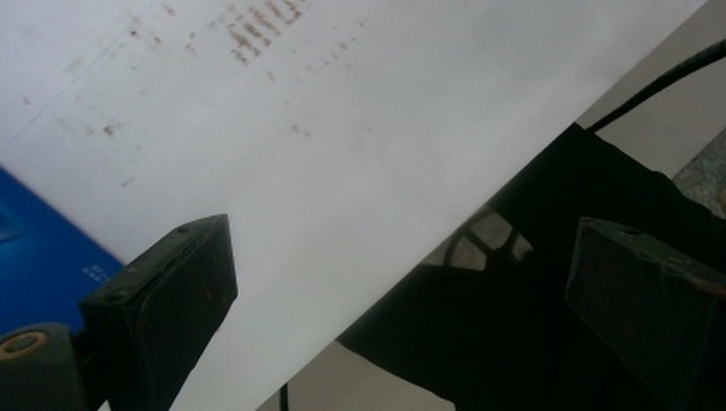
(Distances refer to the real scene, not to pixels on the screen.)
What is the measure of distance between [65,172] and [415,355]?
1.318 ft

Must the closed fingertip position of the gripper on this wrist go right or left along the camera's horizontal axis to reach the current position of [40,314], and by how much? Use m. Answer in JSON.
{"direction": "left", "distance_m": 0.190}

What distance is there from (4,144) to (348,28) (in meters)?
0.272

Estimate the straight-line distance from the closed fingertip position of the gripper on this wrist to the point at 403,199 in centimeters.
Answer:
22.3

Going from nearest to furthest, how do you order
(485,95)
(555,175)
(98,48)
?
(98,48) → (485,95) → (555,175)

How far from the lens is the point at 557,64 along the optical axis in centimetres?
34.0

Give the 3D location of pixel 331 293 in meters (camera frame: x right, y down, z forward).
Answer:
(-0.029, 0.080, 0.339)

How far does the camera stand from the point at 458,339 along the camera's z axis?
45.2 cm

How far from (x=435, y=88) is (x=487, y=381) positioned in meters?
0.343

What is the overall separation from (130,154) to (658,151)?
1.246 meters

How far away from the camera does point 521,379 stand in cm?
43.0

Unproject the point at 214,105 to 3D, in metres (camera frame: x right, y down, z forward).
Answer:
(-0.117, -0.080, 0.293)

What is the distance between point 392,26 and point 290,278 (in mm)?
231

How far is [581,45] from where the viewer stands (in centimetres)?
34.3

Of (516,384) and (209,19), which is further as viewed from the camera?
(516,384)

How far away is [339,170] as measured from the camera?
320 millimetres

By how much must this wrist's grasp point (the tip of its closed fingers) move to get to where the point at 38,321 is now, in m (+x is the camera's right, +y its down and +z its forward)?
(-0.187, 0.055, 0.088)

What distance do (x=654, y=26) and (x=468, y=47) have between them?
19.7 centimetres

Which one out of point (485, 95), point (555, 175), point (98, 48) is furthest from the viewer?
point (555, 175)

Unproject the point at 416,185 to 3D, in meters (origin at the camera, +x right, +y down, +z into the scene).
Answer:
(0.048, -0.018, 0.335)

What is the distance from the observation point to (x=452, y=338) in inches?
17.83

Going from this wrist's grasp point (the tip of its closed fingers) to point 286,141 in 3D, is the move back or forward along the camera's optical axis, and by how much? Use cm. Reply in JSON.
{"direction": "forward", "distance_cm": 19.4}

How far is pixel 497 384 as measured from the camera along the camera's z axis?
0.436m

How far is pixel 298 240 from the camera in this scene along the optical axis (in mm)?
324

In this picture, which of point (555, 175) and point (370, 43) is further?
point (555, 175)

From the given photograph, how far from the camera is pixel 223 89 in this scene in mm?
292

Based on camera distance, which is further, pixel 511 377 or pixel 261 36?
pixel 511 377
